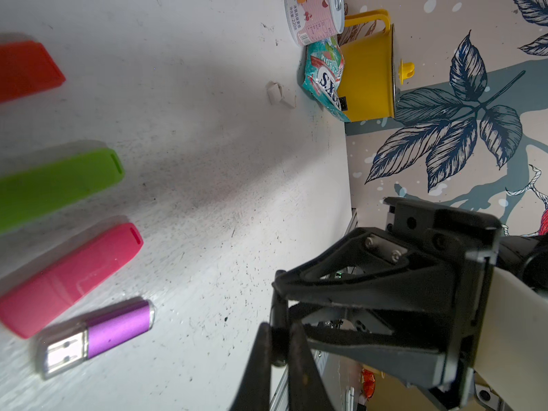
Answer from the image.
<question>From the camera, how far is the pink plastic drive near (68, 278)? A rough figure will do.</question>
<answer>The camera is 11 centimeters from the pink plastic drive near (68, 278).</answer>
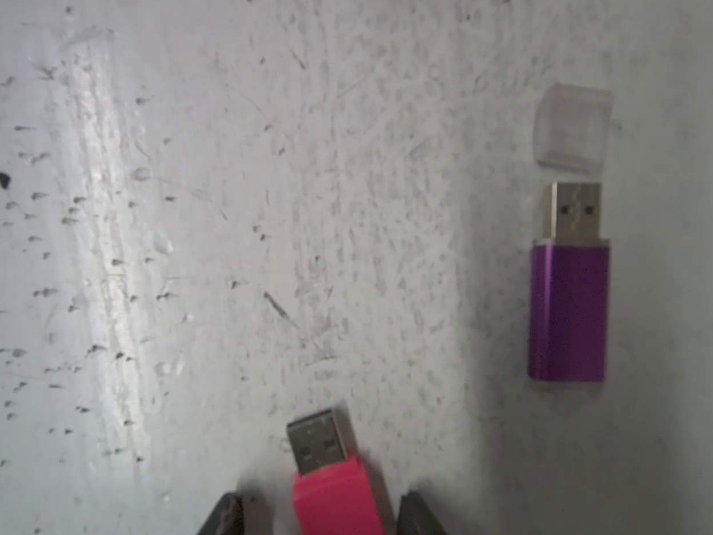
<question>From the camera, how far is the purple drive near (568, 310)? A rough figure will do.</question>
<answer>The camera is 10 centimeters from the purple drive near (568, 310).</answer>
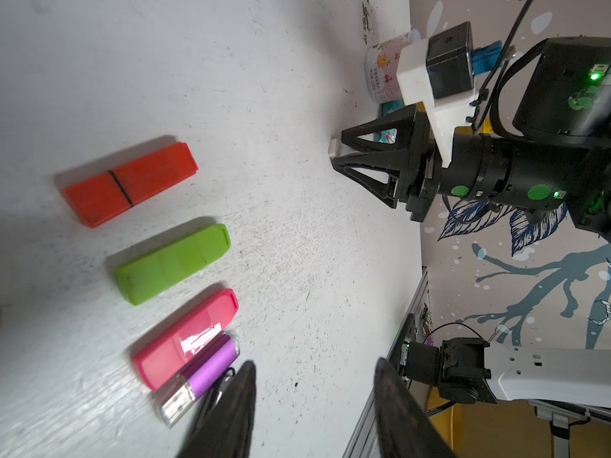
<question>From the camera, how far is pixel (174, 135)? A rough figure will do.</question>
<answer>The camera is 14 centimeters from pixel (174, 135).</answer>
